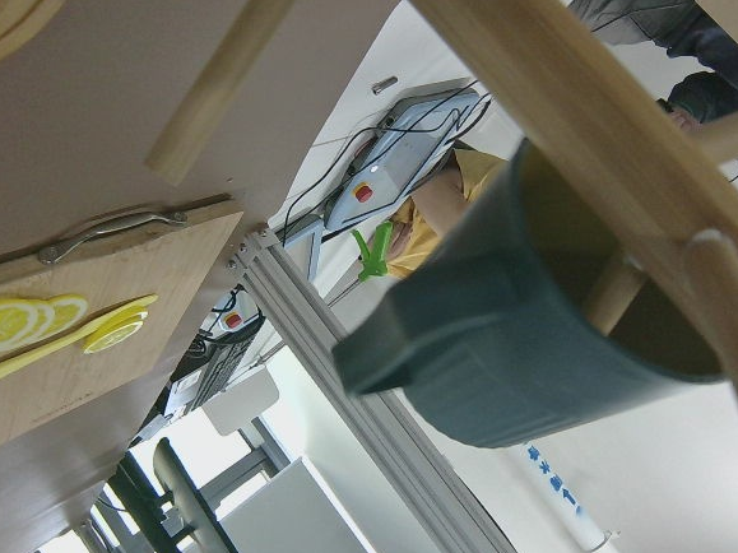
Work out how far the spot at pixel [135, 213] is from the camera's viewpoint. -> 45.3 centimeters.
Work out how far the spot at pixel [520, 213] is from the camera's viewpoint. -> 14.6 centimeters.
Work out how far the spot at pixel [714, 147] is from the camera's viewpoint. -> 12.7 centimeters.
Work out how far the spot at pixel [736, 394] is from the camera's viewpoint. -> 8.6 centimeters.
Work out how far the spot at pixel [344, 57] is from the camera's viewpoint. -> 47.1 centimeters.
